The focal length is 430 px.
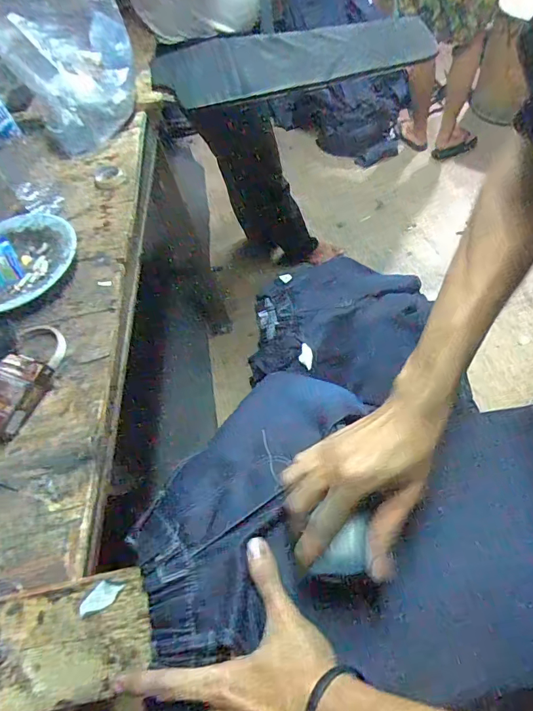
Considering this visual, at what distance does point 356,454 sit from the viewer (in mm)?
318

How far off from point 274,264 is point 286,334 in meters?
0.979

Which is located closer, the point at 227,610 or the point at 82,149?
the point at 227,610

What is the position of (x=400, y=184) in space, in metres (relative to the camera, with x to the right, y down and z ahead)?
(0.697, -0.876, 2.146)

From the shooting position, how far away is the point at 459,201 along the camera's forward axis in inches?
74.18

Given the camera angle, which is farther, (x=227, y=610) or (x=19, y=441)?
(x=19, y=441)

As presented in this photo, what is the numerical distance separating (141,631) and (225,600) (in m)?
0.082

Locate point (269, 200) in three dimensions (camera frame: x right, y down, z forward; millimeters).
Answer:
(22, -579, 1616)

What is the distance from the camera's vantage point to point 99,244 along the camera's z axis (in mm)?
698

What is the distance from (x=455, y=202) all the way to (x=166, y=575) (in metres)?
1.996

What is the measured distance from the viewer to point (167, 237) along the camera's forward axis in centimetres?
77.4

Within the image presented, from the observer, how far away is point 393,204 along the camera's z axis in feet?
6.825

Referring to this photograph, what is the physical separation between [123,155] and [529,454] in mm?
827

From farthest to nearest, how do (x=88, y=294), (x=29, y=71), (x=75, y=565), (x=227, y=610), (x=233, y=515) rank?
1. (x=29, y=71)
2. (x=88, y=294)
3. (x=75, y=565)
4. (x=233, y=515)
5. (x=227, y=610)

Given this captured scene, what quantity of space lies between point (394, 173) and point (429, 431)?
213.3 centimetres

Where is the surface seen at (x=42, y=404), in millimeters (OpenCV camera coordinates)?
(-267, 60, 549)

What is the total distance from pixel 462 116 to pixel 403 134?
0.335 metres

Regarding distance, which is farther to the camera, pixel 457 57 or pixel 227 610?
pixel 457 57

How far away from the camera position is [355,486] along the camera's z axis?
1.001 feet

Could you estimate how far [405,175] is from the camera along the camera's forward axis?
2168 millimetres

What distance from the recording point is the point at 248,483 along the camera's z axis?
0.411m

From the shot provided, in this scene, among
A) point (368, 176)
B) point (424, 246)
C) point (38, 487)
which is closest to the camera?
point (38, 487)

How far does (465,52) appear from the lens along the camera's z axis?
1873 mm
